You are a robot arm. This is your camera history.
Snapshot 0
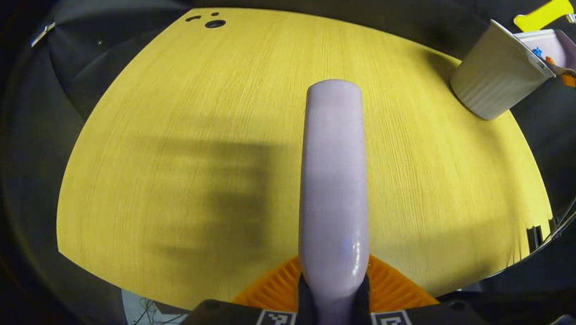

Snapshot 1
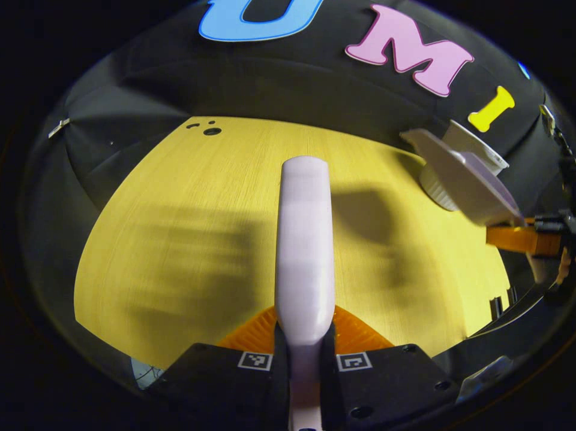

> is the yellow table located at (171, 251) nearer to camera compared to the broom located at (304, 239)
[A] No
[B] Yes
[A]
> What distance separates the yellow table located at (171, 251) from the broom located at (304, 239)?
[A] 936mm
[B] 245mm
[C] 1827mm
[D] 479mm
[B]
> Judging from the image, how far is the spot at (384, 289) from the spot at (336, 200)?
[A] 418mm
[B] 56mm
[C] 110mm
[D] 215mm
[D]
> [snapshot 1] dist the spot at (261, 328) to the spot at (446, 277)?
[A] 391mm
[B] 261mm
[A]
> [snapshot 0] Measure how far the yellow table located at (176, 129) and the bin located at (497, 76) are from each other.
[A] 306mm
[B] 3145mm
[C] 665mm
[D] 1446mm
[C]
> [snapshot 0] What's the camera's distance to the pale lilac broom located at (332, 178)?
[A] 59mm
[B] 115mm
[B]
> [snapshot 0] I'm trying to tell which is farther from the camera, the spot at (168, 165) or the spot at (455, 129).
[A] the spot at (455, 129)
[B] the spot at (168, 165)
[A]
